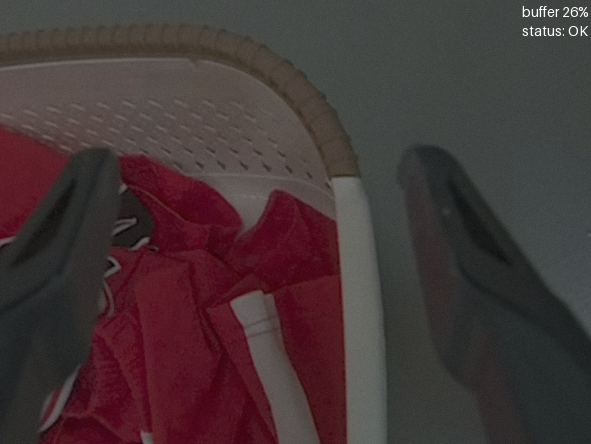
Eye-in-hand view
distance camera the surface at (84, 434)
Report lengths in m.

About 0.325 m

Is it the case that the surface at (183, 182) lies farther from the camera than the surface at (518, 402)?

Yes

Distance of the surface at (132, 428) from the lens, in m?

About 0.321 m

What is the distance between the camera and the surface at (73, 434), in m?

About 0.324 m

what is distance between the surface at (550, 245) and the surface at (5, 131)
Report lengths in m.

About 0.243 m

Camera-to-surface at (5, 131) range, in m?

About 0.305 m

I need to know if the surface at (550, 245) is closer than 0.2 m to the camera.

No

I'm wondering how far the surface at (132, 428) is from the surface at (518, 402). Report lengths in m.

About 0.272 m

